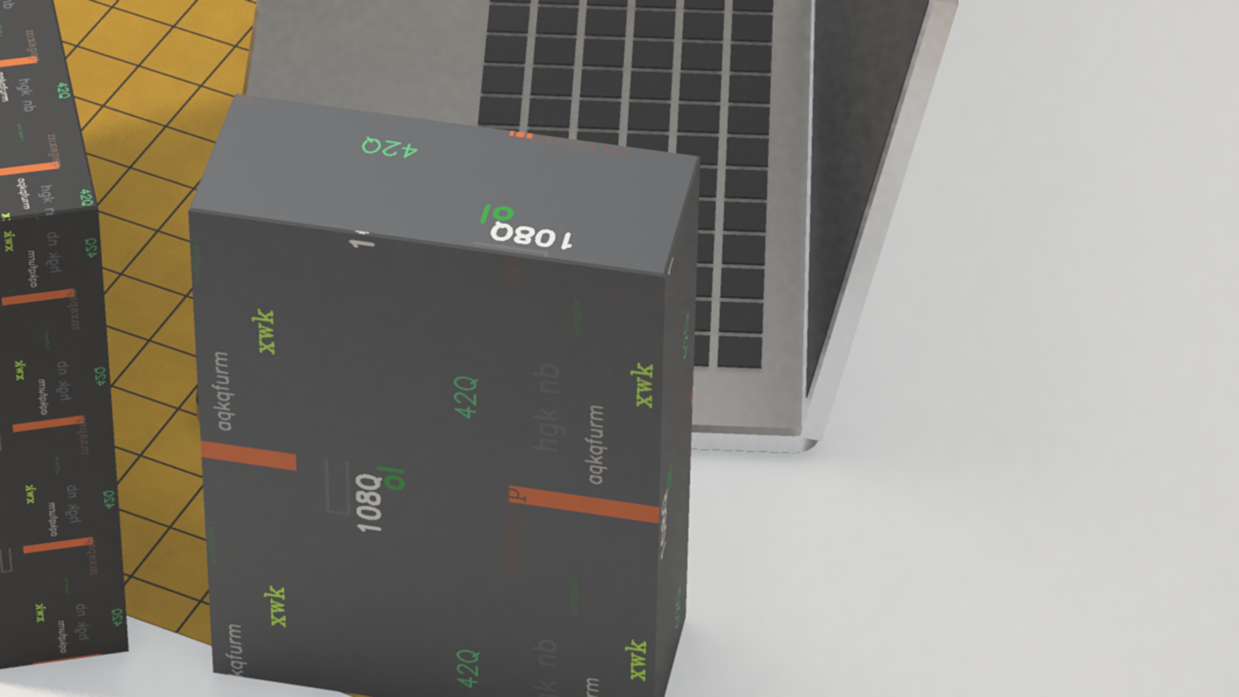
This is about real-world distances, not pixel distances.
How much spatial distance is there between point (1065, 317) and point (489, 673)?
0.973 ft

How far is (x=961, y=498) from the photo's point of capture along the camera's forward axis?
6.086ft

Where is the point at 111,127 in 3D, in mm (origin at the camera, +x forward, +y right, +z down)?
(2003, -195, -85)

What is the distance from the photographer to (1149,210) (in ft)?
6.48

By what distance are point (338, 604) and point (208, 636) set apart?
0.07 meters

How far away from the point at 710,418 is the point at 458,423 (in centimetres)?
20.1

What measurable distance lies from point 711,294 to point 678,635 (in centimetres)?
17.1

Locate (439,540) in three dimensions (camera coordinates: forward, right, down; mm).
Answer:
(1720, -59, 63)

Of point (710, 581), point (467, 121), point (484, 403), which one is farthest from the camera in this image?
point (467, 121)

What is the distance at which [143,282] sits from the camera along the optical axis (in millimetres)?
1935

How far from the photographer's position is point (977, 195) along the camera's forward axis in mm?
1980

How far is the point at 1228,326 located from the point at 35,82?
478 millimetres

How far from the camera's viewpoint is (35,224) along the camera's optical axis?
5.435 ft

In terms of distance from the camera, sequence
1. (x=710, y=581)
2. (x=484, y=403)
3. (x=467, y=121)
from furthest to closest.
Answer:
(x=467, y=121)
(x=710, y=581)
(x=484, y=403)

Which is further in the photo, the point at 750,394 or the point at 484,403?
the point at 750,394

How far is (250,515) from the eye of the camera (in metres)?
1.73

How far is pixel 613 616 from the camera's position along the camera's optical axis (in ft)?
5.67

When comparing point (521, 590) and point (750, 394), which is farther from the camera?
point (750, 394)

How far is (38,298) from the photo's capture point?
1.68 meters

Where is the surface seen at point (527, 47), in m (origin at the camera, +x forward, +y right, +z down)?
(2.024, -0.036, -0.117)

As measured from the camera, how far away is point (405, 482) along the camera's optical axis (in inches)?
67.14

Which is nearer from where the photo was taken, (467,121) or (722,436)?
(722,436)

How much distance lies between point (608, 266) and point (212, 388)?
150mm
